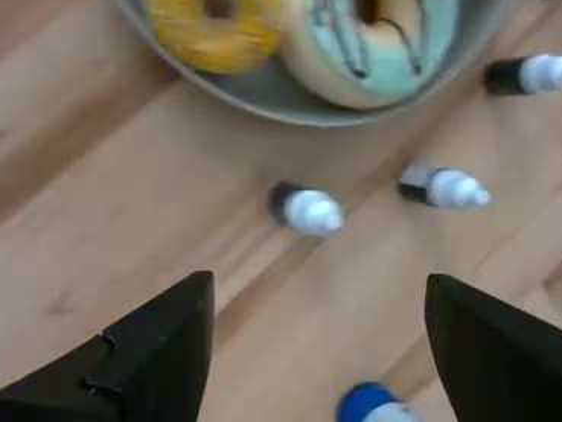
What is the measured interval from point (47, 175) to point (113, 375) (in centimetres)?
14.7

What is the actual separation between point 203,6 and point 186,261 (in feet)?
0.34

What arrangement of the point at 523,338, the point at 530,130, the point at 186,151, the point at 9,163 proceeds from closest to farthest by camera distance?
the point at 523,338, the point at 9,163, the point at 186,151, the point at 530,130

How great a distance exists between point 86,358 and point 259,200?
0.16 m

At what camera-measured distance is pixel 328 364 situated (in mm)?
249

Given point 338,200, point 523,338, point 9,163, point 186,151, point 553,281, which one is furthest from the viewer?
point 553,281

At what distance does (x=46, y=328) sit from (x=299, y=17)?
15.5 centimetres

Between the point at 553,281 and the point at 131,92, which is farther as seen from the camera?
the point at 553,281

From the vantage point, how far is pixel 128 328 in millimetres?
76

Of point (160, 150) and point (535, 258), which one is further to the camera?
point (535, 258)

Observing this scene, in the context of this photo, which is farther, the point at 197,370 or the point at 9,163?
the point at 9,163

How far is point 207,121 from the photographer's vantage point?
206 millimetres

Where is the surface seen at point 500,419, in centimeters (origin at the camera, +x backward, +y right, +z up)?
(-7.8, 3.5, -3.4)

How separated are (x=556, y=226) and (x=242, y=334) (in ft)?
0.65

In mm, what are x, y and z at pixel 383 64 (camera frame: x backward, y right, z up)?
(-192, 40, 57)

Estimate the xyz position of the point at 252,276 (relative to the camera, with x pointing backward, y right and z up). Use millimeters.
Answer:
(-225, -13, -30)

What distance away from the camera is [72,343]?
0.660ft

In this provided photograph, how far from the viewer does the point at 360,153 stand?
0.23 meters

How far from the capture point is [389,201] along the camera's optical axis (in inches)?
9.66

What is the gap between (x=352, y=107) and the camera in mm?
204

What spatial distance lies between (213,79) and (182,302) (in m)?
0.12

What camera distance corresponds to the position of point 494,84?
250 millimetres

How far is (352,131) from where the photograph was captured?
0.23m
